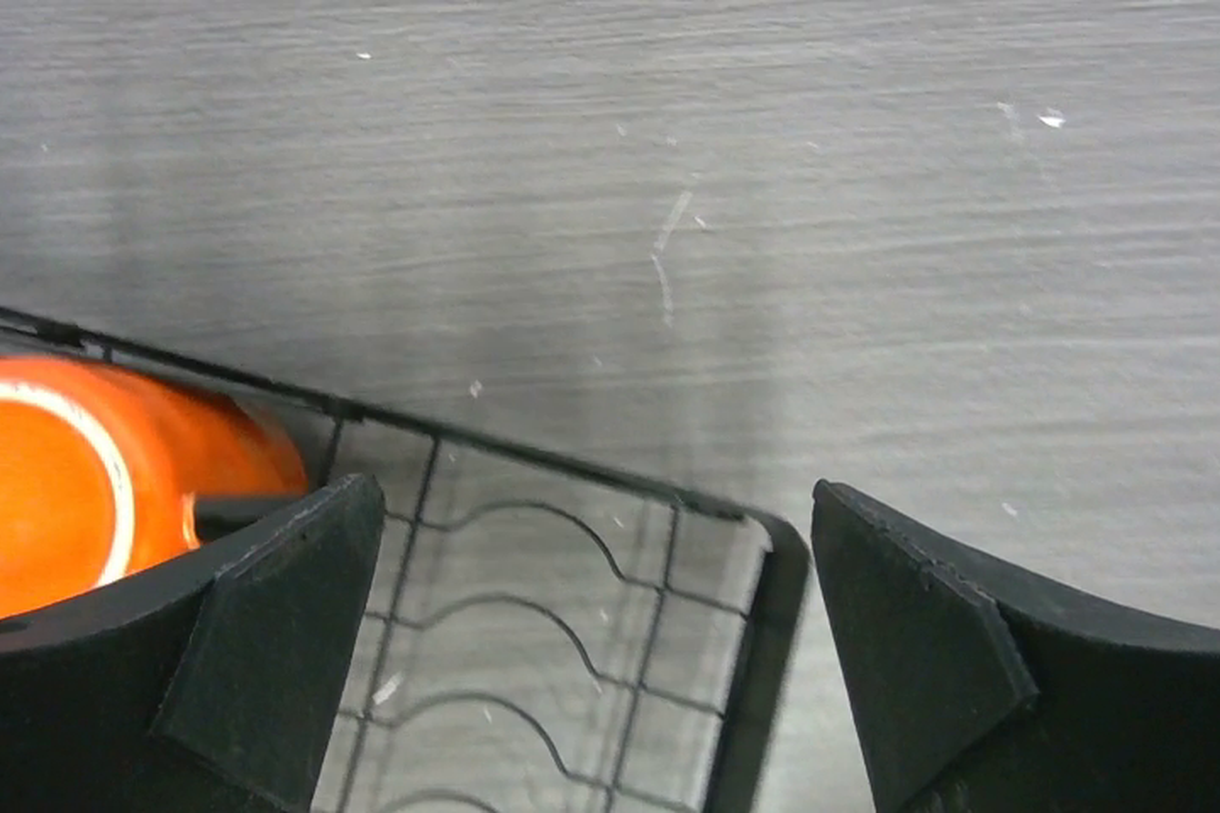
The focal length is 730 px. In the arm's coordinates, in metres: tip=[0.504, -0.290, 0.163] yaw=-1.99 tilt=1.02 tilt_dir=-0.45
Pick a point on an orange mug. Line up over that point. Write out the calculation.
Orange mug: at (55, 453)
Spot straight below the gripper: (583, 507)
Gap right in the image: about -0.128 m
Gap up in the image: about 0.011 m
Image right, in the arm's axes = (cos(yaw), sin(yaw)) = (cos(-1.99), sin(-1.99)) = (-0.407, -0.913)
Image up, in the arm's axes = (-sin(yaw), cos(yaw)) = (0.913, -0.407)
Move = gap right * image right + gap up * image up = -0.128 * (-0.407, -0.913) + 0.011 * (0.913, -0.407) = (0.062, 0.112) m
New position = tip + move = (0.504, -0.290) + (0.062, 0.112) = (0.566, -0.178) m
Distance to move = sqrt(0.062^2 + 0.112^2) = 0.128 m
Already lined up (within 0.02 m)? 0.128 >= 0.02, so no
